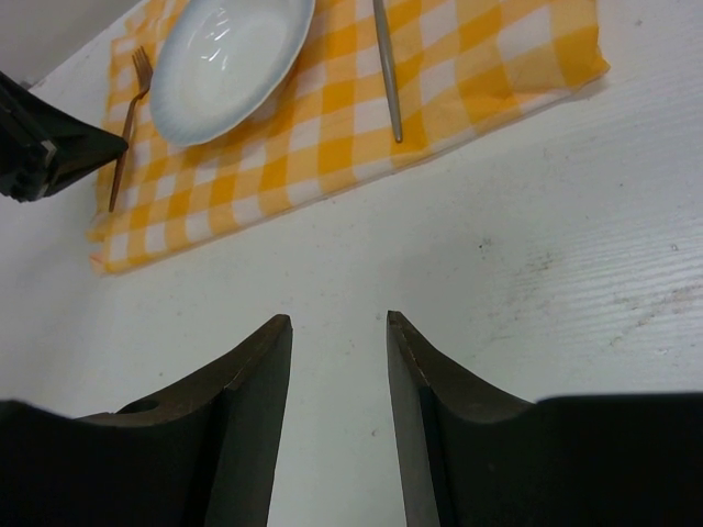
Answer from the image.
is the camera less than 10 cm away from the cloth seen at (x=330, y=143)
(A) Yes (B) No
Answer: B
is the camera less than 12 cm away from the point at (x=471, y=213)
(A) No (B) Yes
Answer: A
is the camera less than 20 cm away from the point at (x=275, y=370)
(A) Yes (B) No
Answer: A
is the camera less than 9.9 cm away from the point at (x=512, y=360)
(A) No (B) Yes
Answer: A
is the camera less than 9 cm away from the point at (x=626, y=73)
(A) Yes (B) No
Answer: B
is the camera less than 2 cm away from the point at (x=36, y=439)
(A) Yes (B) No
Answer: B
